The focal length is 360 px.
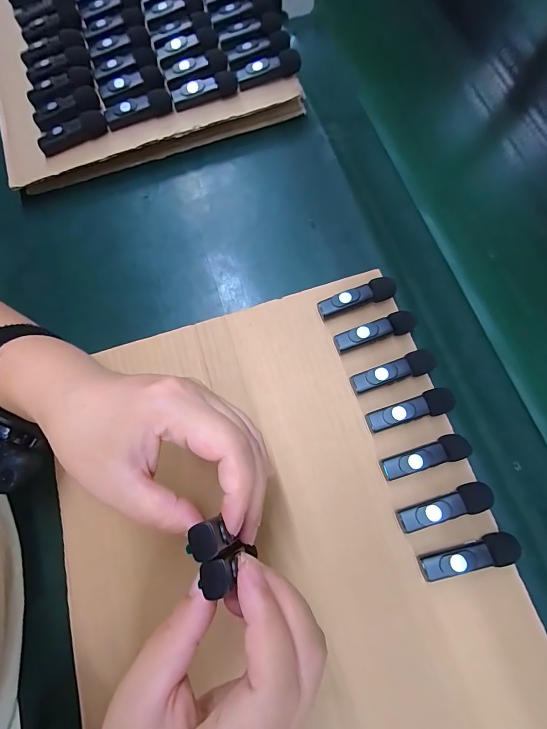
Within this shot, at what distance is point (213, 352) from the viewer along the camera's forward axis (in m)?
0.30

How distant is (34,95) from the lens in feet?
1.15

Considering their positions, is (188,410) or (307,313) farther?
(307,313)

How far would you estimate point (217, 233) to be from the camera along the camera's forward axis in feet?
1.10

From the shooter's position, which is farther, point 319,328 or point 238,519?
point 319,328

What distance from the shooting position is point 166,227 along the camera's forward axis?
33.7cm

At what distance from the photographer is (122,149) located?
0.34 metres

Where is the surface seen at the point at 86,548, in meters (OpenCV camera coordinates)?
(-0.135, 0.134, 0.259)

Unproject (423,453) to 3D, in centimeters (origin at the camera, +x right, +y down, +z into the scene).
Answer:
(10.6, 6.3, 25.2)

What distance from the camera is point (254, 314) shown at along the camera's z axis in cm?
30.7

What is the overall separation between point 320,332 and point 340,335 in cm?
2.0

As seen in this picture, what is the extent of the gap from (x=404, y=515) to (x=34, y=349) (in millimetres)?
269

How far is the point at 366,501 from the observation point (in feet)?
0.84

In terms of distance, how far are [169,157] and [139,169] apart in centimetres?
3.2

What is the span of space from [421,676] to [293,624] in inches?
5.83

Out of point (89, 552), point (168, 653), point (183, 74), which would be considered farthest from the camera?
point (183, 74)

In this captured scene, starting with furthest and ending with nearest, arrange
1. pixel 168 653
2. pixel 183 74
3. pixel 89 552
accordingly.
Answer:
1. pixel 183 74
2. pixel 89 552
3. pixel 168 653

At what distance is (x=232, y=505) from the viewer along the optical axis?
0.546 ft

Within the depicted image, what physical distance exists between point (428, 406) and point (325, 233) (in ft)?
0.58

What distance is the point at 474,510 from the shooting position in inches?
9.53

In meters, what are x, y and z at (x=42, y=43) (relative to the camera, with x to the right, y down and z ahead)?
(-0.237, -0.330, 0.366)

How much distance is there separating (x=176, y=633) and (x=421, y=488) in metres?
0.18

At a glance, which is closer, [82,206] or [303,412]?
[303,412]
